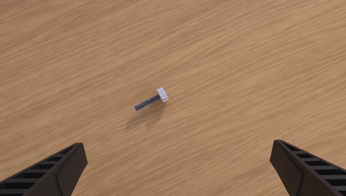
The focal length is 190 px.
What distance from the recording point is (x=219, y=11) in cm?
16.1

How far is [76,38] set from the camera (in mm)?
159

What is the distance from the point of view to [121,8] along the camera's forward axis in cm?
16.0

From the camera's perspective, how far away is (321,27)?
160 millimetres

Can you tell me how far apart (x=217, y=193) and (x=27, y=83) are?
17.9 centimetres

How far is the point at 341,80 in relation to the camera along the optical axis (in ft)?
0.518

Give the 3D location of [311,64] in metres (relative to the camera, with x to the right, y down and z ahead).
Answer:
(0.116, -0.028, 0.158)

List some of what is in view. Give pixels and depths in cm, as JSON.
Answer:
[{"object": "bolt", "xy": [150, 100], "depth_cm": 14.8}]

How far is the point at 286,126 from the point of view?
0.509 ft

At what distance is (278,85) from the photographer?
0.157 metres

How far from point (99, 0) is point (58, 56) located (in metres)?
0.059

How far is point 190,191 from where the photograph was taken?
0.498ft

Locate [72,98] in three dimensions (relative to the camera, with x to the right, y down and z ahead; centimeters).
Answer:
(-8.3, 0.0, 15.6)

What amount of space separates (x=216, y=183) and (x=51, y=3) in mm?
202

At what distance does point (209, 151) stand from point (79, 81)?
121 millimetres
